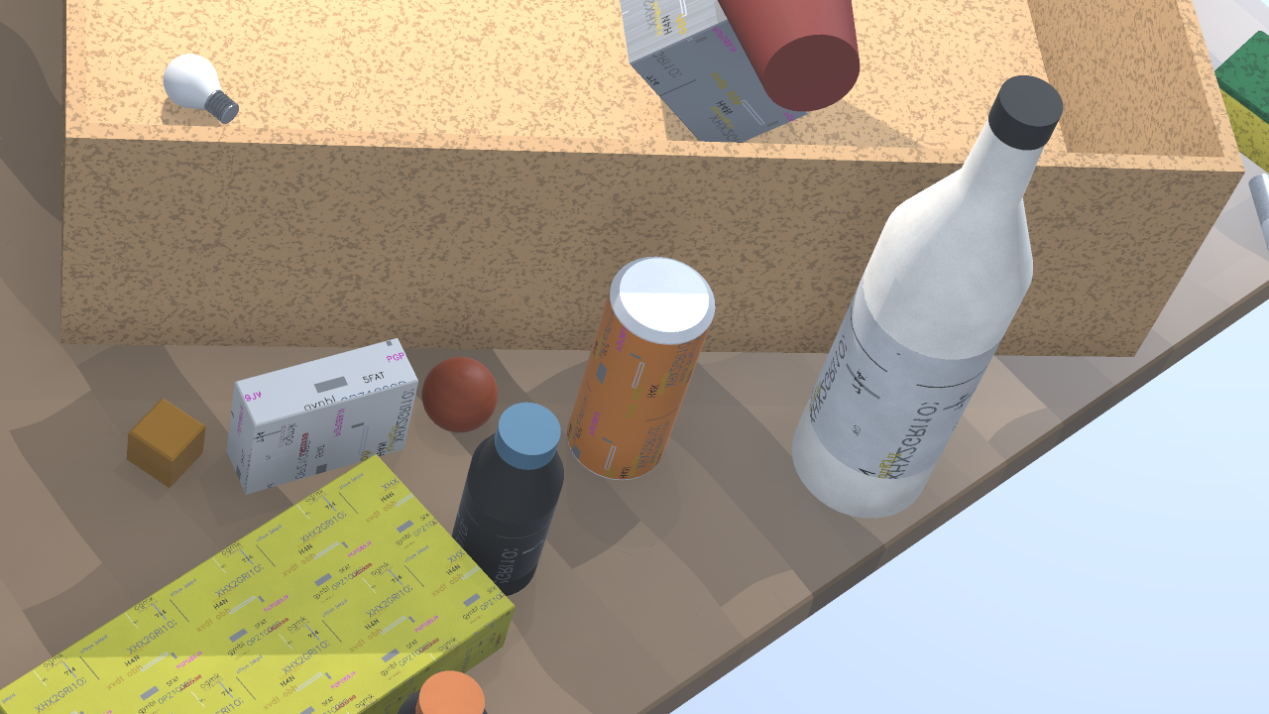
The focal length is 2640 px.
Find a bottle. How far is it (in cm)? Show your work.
Pixel: (512, 496)
Opposite edges: (465, 482), (554, 509)
Size in pixels = sqrt((554 - 465)**2 + (509 - 482)**2) = 93 px
True size ~ 4.5 cm
Distance = focal length * true size / size in pixels = 2640 * 4.5 / 93 = 127.7 cm
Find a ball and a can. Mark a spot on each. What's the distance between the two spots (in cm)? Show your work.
Ball: pixel (459, 395), depth ~ 136.1 cm
Can: pixel (639, 367), depth ~ 130.5 cm
Difference across the image ~ 9.4 cm
Depth difference = 136.1 - 130.5 = 5.6 cm
Total distance = sqrt(difference across the image**2 + depth difference**2) = sqrt(9.4**2 + 5.6**2) = 10.9 cm
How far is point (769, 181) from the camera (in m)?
1.33
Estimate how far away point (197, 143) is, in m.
1.25
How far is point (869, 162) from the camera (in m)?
1.33
